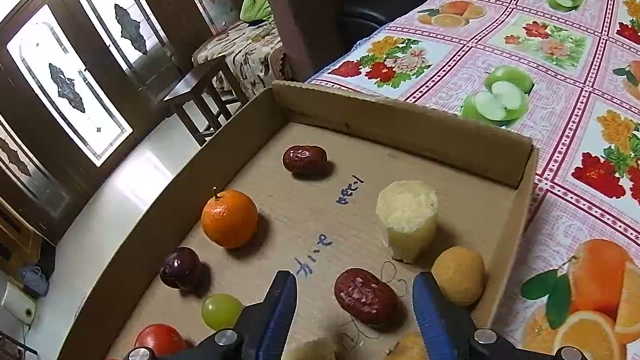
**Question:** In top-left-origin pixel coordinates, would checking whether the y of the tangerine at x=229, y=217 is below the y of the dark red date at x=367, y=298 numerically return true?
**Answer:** yes

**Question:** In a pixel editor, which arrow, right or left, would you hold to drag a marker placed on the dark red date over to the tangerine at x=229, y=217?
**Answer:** left

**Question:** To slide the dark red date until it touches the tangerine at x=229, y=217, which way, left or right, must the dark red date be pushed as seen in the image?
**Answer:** left

